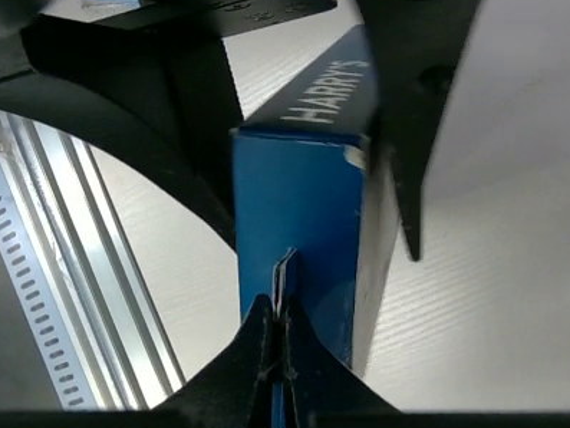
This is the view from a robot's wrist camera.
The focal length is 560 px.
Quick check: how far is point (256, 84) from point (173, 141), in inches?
As the crow flies, point (256, 84) to point (173, 141) is 10.2 in.

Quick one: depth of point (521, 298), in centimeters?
Point (521, 298) lies at roughly 33.1 cm from the camera.

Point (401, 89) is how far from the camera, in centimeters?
Measured from the camera, point (401, 89) is 11.6 cm away.

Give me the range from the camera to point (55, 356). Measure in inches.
Point (55, 356) lies at roughly 18.9 in from the camera.

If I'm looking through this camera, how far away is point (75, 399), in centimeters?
The z-distance from the camera to point (75, 399) is 47.6 cm.

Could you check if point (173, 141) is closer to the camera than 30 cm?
yes

